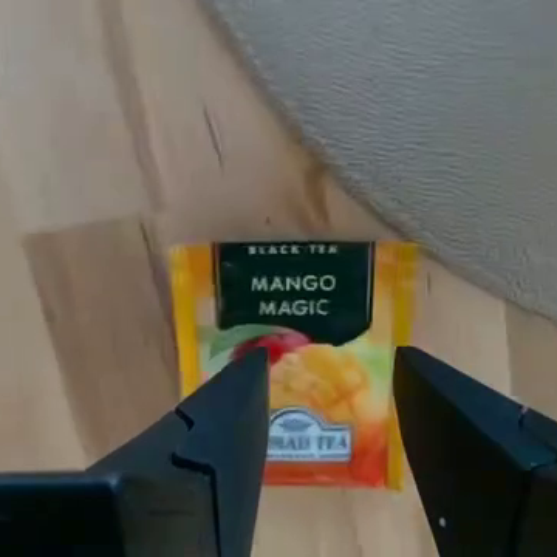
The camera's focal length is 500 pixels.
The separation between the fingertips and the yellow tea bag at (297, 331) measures 27 mm.
